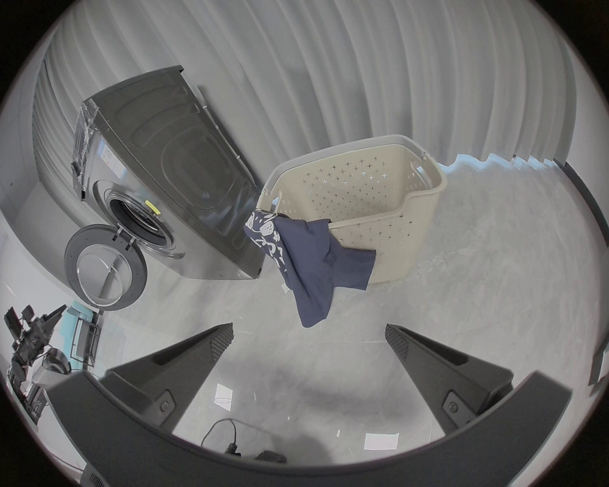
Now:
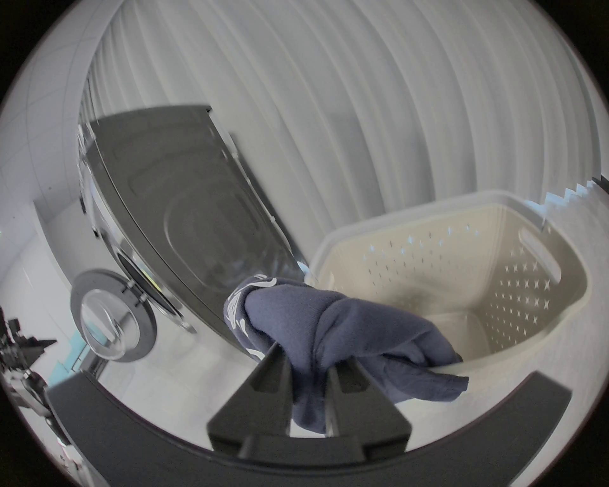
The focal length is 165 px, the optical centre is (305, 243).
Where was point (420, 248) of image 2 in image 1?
[342, 174]
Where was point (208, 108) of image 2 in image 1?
[181, 69]
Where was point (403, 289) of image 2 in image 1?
[336, 205]
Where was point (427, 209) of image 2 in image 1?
[344, 147]
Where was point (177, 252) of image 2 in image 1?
[172, 185]
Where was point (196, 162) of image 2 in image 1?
[176, 116]
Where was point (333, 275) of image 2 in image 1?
[282, 194]
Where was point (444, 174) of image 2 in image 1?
[382, 123]
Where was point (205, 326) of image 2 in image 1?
[196, 238]
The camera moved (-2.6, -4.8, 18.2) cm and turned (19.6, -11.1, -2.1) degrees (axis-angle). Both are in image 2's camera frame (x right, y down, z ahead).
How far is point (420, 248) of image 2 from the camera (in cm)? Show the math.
In image 1: (342, 174)
Lens distortion: too large to triangulate
Depth by eye ~ 28.9 cm
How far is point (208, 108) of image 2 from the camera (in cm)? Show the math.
In image 1: (181, 69)
Lens distortion: too large to triangulate
Depth by eye ~ 39.4 cm
